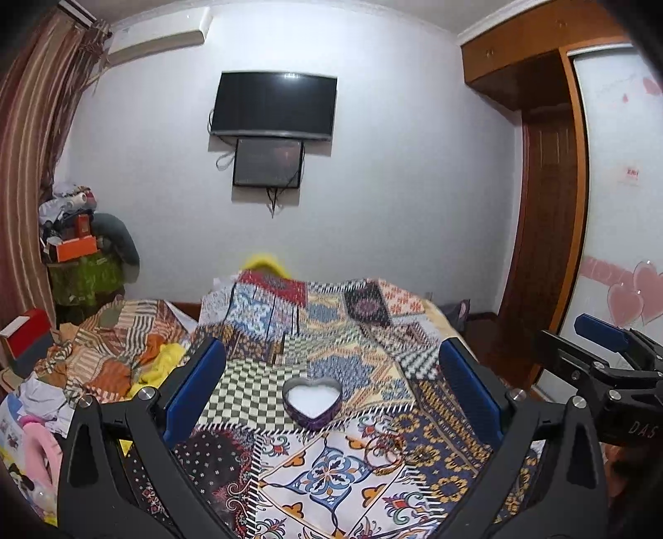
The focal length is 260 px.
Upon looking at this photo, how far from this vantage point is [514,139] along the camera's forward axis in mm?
1685

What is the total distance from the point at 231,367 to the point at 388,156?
60.52 inches

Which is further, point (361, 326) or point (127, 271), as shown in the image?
point (127, 271)

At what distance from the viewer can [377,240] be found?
1.679 metres

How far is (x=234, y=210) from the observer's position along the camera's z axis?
144.5 cm

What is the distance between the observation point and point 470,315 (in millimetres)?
2070

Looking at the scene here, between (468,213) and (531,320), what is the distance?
1.030m

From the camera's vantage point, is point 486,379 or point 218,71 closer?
point 486,379

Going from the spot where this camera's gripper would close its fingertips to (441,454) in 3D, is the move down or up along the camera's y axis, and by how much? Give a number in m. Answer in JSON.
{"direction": "down", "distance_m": 0.207}

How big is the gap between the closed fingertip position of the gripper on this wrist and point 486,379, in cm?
8.0

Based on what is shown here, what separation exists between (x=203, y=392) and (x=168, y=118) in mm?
1790

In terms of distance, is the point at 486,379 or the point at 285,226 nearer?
the point at 486,379

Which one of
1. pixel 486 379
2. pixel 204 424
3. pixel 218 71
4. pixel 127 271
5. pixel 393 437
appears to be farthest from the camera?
pixel 127 271

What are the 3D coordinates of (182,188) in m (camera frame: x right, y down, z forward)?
(-0.930, -0.486, 1.332)

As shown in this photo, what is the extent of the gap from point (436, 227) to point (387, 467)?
1.746 m

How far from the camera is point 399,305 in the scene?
88.0 cm

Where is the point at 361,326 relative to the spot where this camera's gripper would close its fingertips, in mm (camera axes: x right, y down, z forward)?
(79, 127, 555)

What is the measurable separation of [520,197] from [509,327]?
1.148 m

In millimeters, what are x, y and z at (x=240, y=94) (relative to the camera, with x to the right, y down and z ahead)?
(-544, -1028, 1189)

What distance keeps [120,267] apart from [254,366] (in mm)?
1515

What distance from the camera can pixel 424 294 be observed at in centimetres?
188.2

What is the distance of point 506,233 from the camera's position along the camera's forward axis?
1.904m

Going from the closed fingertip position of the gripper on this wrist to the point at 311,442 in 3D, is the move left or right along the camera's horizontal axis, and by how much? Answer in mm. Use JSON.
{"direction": "left", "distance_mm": 30}

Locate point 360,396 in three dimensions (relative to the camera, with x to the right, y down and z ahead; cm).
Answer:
(4.8, 22.2, 39.8)

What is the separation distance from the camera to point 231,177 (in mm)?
1385

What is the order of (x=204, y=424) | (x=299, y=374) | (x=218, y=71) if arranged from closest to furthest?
(x=204, y=424) → (x=299, y=374) → (x=218, y=71)

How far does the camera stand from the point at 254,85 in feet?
3.899
